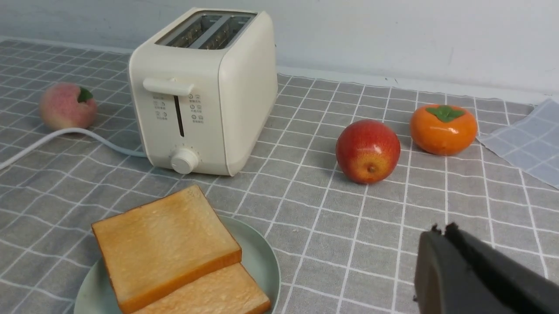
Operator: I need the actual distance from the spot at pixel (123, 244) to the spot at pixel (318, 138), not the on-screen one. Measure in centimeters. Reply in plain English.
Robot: A string stretched from the spot at pixel (123, 244) to the spot at pixel (318, 138) would measure 32.3 cm.
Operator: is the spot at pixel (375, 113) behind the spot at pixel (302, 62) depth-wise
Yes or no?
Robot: No.
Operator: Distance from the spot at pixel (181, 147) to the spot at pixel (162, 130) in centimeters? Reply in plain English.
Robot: The distance separating the spot at pixel (162, 130) and the spot at pixel (181, 147) is roughly 3.0 cm.
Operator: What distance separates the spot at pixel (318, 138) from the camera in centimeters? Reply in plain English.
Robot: The spot at pixel (318, 138) lies at roughly 60.6 cm from the camera.
